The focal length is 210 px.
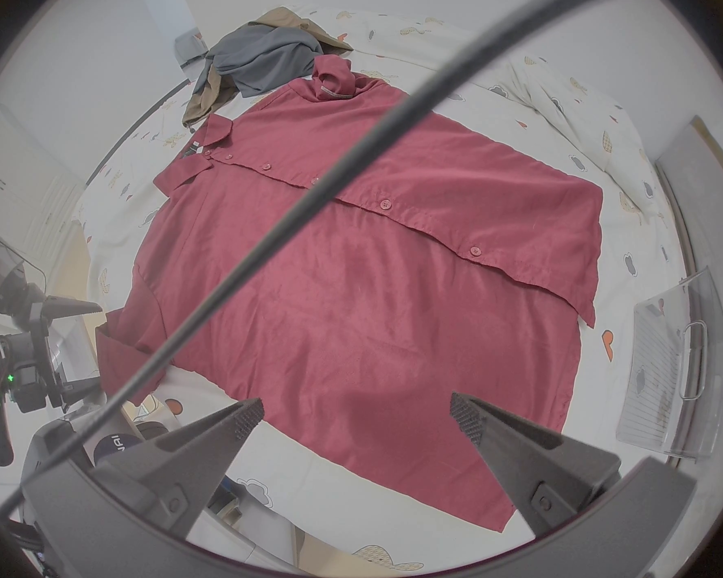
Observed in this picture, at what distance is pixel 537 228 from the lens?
8.13 inches

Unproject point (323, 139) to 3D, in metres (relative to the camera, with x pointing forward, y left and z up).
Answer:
(0.263, 0.053, 0.213)

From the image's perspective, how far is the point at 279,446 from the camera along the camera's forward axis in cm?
16.2

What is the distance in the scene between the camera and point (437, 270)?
201mm

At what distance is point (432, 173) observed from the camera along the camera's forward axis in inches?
9.06

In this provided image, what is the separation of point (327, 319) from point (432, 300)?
0.324ft

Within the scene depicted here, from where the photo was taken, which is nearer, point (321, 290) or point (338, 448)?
point (338, 448)

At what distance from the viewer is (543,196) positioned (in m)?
0.21

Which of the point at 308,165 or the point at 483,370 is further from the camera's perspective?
the point at 308,165

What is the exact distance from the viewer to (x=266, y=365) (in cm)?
17.6

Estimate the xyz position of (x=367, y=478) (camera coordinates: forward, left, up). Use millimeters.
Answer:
(144, -6, -164)

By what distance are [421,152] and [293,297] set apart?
24.7 cm

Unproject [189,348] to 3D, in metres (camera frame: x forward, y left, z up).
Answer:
(0.179, 0.182, -0.062)

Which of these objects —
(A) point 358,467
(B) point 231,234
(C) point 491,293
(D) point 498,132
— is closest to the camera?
(A) point 358,467

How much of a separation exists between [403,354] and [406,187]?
176 mm

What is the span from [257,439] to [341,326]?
14.3cm

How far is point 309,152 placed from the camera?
0.846 feet

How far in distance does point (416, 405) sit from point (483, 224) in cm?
20.1

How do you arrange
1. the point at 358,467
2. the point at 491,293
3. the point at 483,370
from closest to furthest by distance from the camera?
the point at 358,467
the point at 483,370
the point at 491,293

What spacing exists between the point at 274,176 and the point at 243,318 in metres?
0.19

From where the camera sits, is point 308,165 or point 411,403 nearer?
point 411,403

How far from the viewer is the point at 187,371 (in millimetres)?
177

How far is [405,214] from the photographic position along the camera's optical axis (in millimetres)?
214
